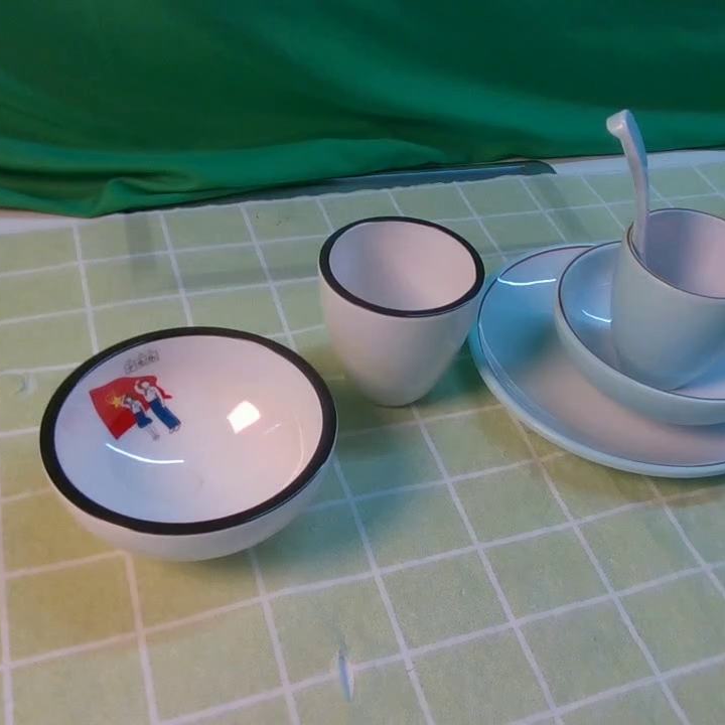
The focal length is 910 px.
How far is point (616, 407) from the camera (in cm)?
46.4
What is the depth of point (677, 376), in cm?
45.2
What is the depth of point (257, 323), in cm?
48.6
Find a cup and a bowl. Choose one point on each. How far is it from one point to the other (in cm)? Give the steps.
Cup: pixel (403, 273), depth ≈ 44.8 cm
Bowl: pixel (188, 429), depth ≈ 40.9 cm
Gap across the image ≈ 11.9 cm
Depth gap = 44.8 - 40.9 = 3.9 cm
Distance = sqrt(gap across the image^2 + depth gap^2) = sqrt(11.9^2 + 3.9^2) = 12.5 cm
